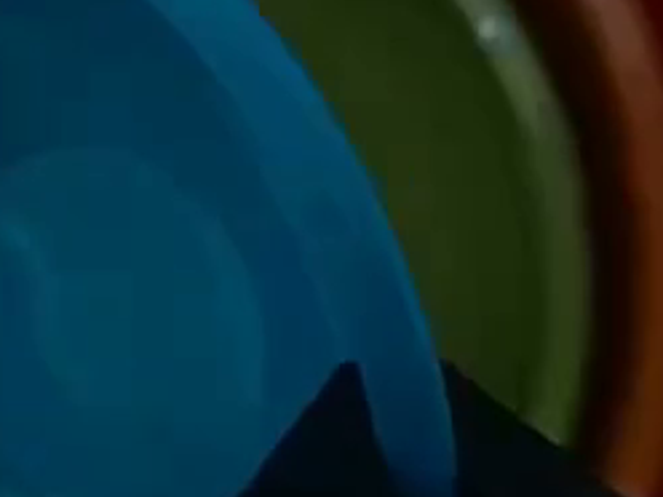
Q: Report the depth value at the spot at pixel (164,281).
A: It's 5.4 in away.
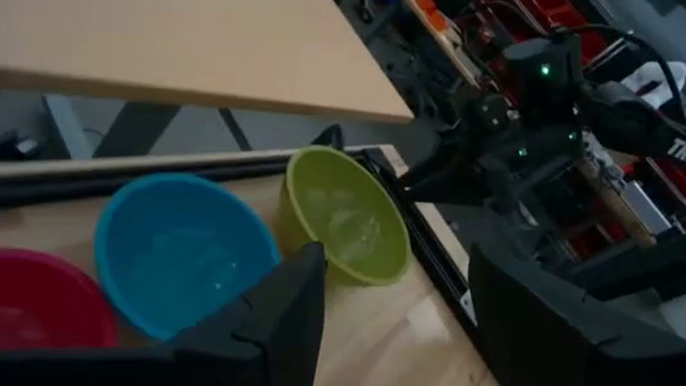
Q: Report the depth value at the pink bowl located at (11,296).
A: It's 10.6 in away.
